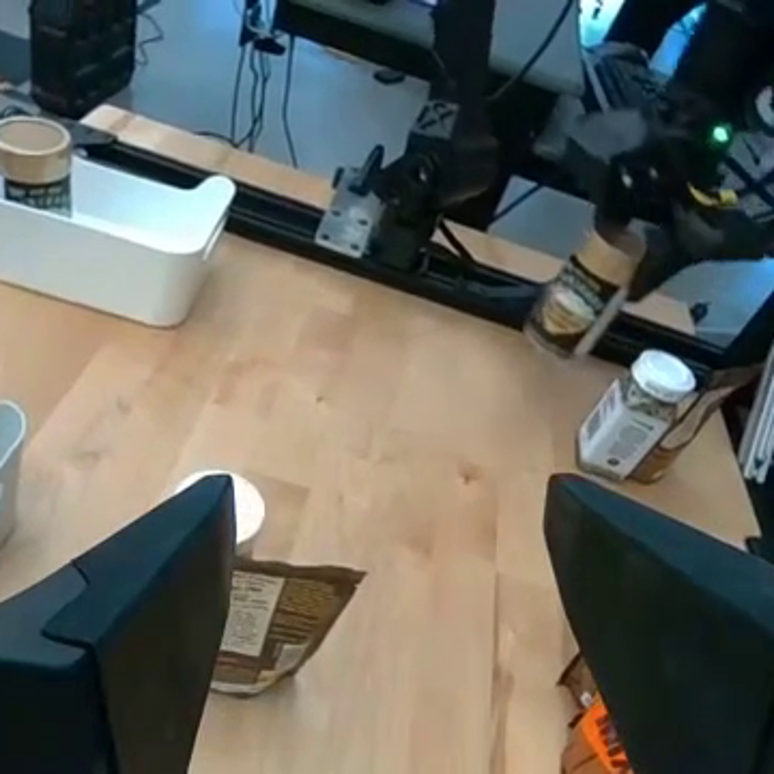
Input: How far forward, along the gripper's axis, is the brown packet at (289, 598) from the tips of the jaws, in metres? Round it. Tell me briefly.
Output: To be level with the brown packet at (289, 598), the gripper must still advance 0.18 metres.
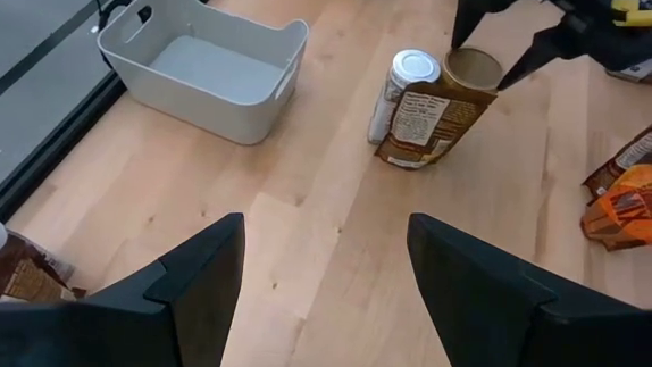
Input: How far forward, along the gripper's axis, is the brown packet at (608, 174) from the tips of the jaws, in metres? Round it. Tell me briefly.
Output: To be level with the brown packet at (608, 174), the gripper must still advance 0.26 metres.
